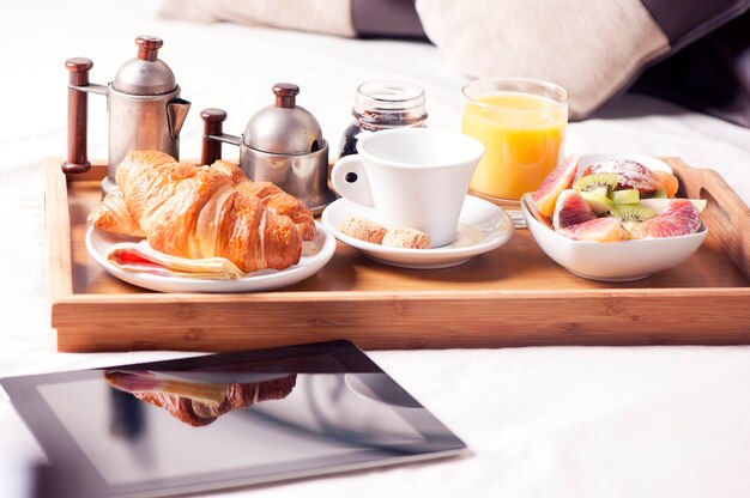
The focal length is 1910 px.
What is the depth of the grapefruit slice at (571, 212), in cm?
144.6
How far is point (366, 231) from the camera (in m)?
1.47
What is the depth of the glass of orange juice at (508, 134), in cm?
164.5
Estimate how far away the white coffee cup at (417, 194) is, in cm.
148.2
